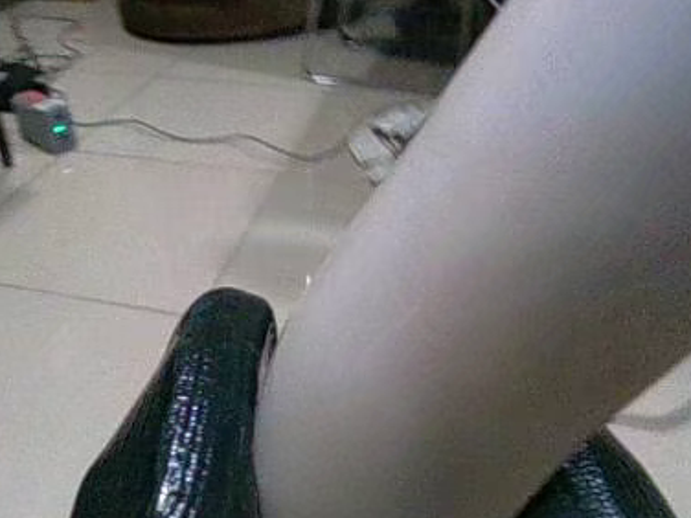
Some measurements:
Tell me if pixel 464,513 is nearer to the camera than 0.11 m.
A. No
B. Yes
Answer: B
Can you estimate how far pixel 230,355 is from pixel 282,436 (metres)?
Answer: 0.012 m
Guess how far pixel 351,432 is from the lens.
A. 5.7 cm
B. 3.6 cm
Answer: A
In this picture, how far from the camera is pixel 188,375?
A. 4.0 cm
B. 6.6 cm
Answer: B
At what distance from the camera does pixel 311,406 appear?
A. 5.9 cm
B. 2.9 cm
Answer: A
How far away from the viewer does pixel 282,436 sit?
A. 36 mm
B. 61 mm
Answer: B
